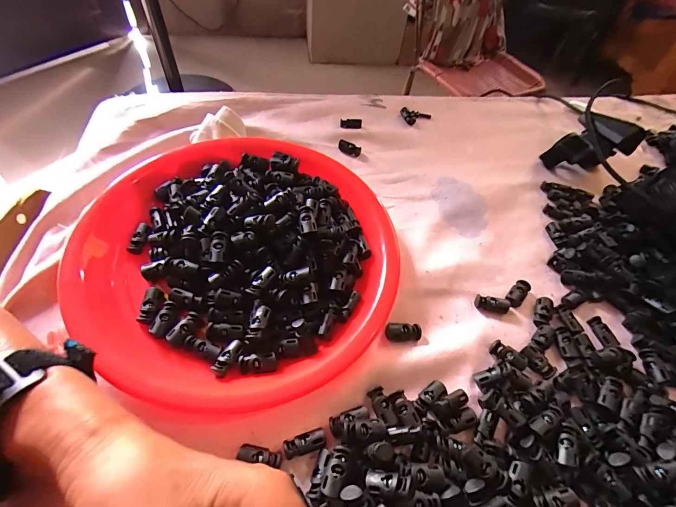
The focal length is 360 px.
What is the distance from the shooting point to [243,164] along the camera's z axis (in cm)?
34.9

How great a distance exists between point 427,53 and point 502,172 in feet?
2.572

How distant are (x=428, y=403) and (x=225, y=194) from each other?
9.22 inches

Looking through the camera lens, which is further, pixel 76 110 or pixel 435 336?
pixel 76 110

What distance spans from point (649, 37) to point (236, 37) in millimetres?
1505

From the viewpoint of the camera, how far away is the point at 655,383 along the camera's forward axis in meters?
0.272

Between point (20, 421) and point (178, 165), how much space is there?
0.760 ft

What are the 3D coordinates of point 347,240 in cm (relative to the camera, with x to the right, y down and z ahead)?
(0.8, -1.1, 31.3)

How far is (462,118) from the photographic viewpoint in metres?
0.499

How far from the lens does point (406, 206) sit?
37.8cm

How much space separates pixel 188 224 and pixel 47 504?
197mm

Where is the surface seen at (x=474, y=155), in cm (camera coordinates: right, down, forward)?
(17.5, -12.5, 45.6)

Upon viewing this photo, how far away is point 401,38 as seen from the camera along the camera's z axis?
1448 millimetres

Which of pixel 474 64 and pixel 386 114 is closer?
pixel 386 114

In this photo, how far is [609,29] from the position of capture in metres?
1.483

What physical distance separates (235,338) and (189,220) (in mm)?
110

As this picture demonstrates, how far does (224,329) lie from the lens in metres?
0.268

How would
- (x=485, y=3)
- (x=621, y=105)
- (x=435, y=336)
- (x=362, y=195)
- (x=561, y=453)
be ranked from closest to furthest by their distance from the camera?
1. (x=561, y=453)
2. (x=435, y=336)
3. (x=362, y=195)
4. (x=621, y=105)
5. (x=485, y=3)

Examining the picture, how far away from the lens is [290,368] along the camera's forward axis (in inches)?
10.14

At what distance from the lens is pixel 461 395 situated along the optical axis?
0.252m

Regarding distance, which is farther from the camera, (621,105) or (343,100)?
(621,105)

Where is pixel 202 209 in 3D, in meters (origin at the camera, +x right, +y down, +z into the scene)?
(-0.115, -0.038, 0.304)

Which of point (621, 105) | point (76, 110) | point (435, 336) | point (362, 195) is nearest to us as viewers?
point (435, 336)
